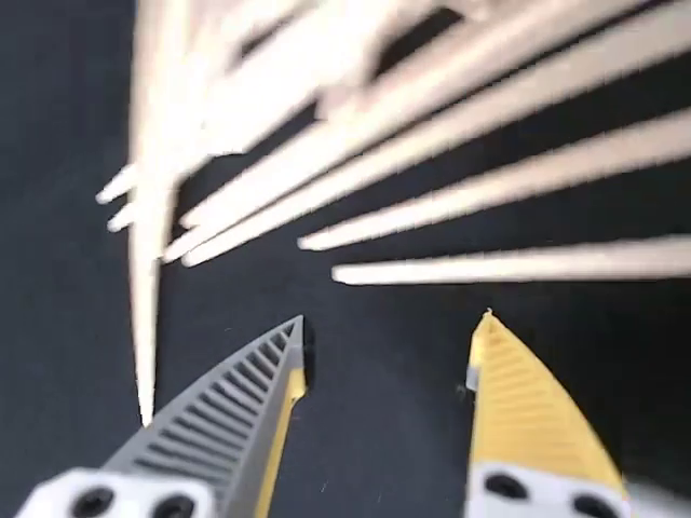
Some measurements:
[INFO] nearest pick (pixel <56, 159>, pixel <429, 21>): Pixel <429, 21>
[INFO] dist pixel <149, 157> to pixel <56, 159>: 1.4 inches
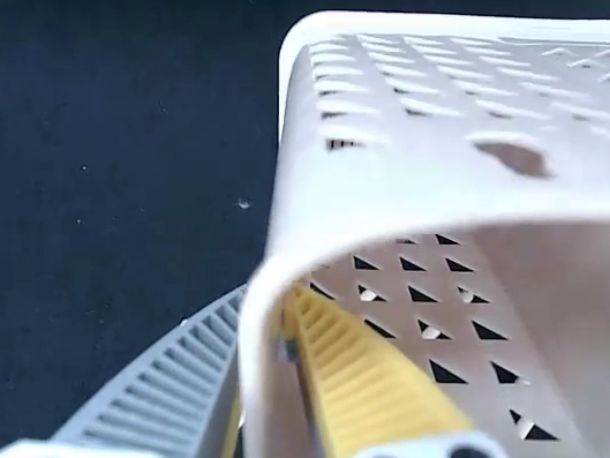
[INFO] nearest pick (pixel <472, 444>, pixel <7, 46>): Pixel <472, 444>
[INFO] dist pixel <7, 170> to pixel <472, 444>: 8.4 inches
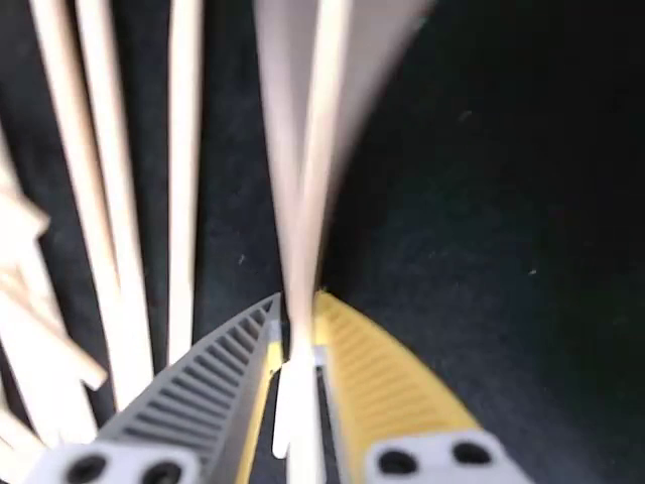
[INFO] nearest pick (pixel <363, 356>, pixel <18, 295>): Pixel <363, 356>
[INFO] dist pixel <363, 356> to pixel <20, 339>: 4.3 inches
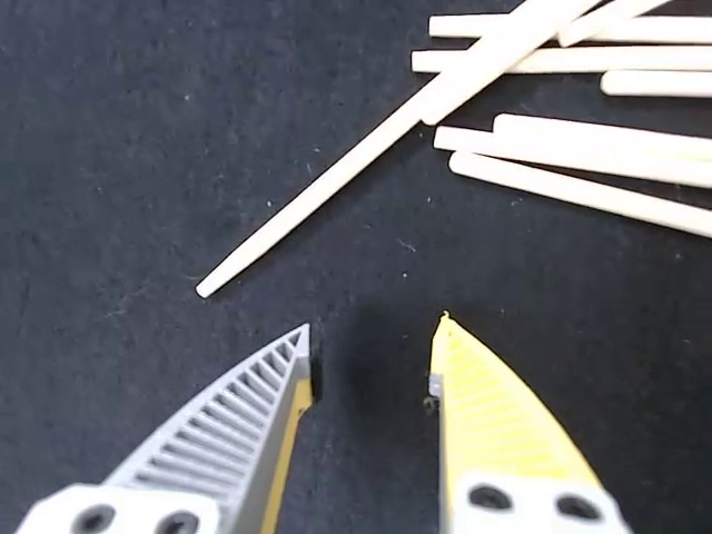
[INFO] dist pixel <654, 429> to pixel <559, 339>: 1.2 inches
